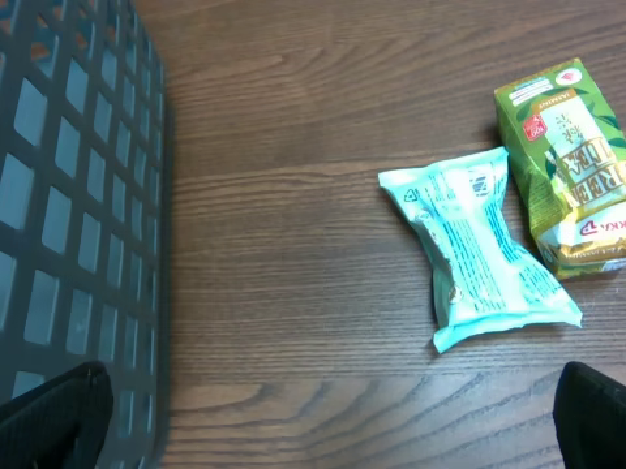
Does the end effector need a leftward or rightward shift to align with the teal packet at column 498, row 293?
Right.
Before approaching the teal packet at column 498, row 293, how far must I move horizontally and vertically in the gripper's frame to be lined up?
9.8 centimeters to the right, then 6.2 centimeters down.
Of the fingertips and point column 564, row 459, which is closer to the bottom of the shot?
Point column 564, row 459.
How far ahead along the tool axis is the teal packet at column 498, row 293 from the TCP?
About 12.8 centimeters.
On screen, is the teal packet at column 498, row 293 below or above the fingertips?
Above.
